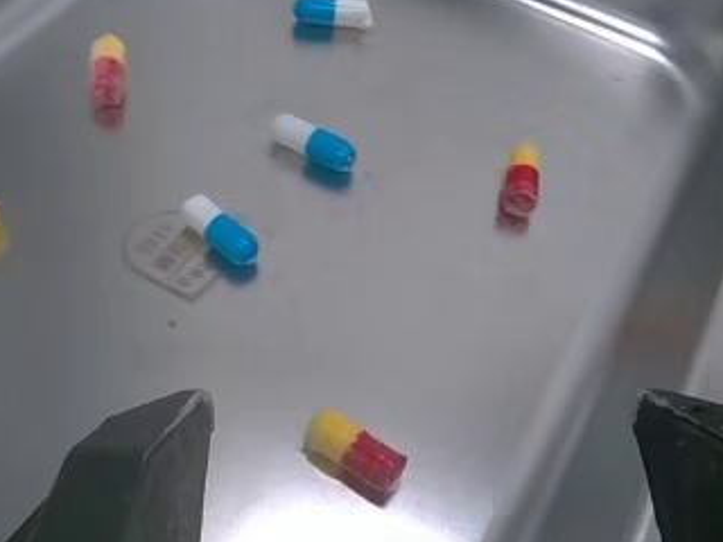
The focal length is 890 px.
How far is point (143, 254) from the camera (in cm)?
19.2
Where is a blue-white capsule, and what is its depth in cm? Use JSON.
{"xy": [229, 238], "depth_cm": 18.5}
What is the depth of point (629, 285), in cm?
19.3
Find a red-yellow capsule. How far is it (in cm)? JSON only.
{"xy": [340, 441], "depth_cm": 16.3}
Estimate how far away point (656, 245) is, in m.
0.199
